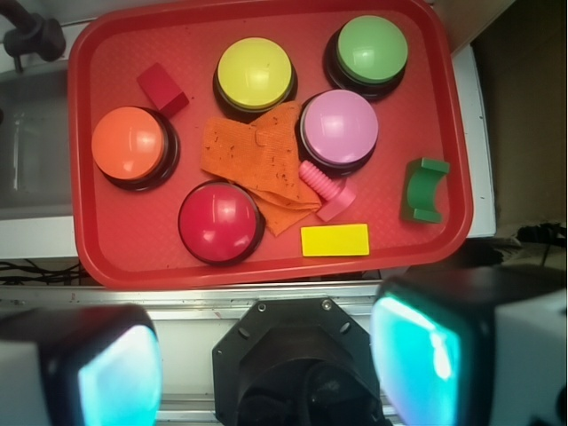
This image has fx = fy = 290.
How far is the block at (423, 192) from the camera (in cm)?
28.1
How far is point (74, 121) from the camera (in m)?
0.287
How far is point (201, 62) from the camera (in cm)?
30.4
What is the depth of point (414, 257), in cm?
29.0
